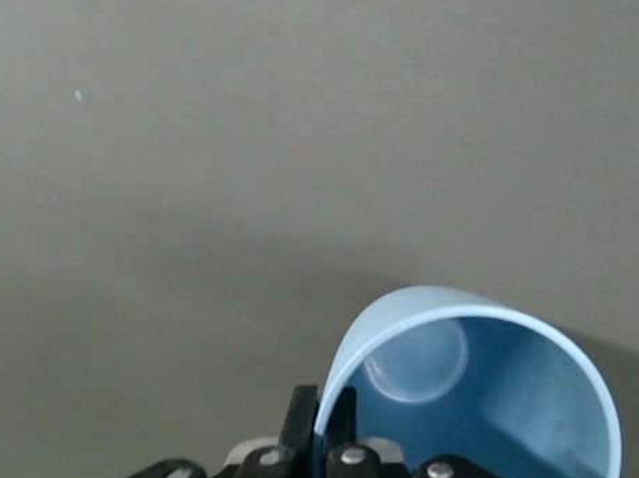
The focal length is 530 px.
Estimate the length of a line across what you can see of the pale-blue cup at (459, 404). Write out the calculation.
Real size ≈ 7.8 cm
Edges: (322, 394), (618, 416)
Size in pixels = sqrt((618 - 322)^2 + (416 - 394)^2) = 297 px
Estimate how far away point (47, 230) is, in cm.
35.4
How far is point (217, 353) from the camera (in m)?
0.312
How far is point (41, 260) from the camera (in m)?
0.359
